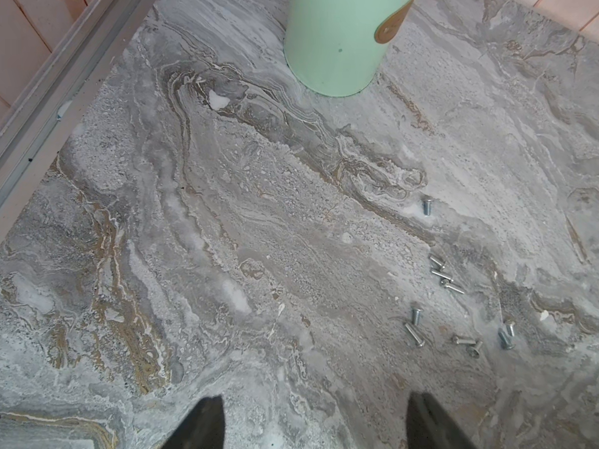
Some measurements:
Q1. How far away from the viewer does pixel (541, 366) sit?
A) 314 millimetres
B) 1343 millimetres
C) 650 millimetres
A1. A

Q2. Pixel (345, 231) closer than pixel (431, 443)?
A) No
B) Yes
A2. A

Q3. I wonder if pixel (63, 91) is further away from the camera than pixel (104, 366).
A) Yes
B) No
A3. A

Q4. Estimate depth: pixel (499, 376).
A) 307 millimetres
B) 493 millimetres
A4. A

